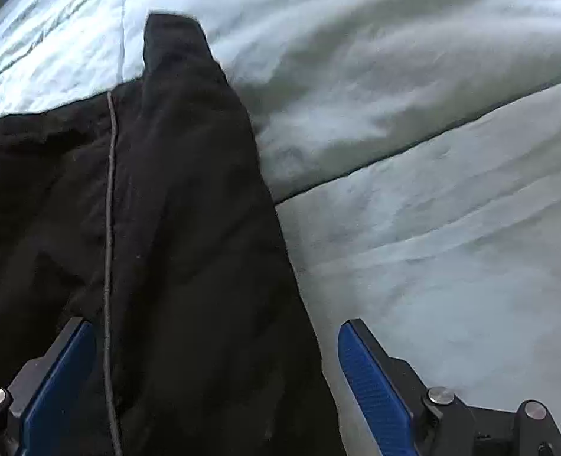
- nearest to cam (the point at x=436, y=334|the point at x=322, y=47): The point at x=436, y=334.
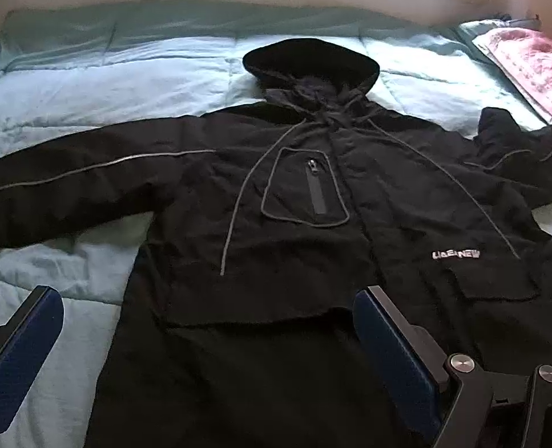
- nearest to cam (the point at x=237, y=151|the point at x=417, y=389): The point at x=417, y=389.
